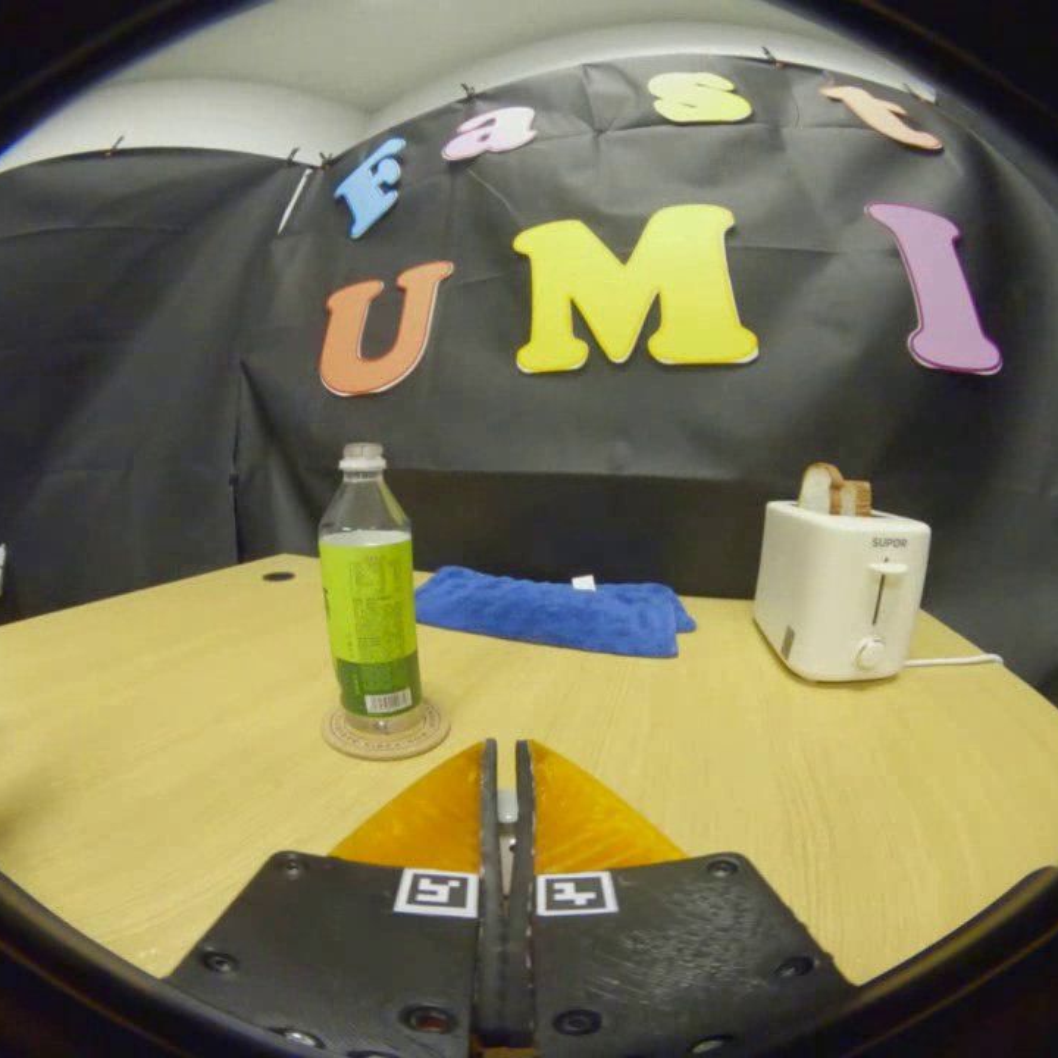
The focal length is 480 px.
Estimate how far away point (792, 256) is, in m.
0.434
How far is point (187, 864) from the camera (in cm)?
14.9
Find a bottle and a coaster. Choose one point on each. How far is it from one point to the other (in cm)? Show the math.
Bottle: pixel (363, 523), depth ≈ 26.6 cm
Coaster: pixel (375, 747), depth ≈ 28.1 cm
Offset across the image ≈ 15.6 cm
Depth offset = 28.1 − 26.6 = 1.5 cm
Straight-line distance = √(offset across the image² + depth offset²) = √(15.6² + 1.5²) = 15.7 cm
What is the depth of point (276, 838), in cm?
18.6
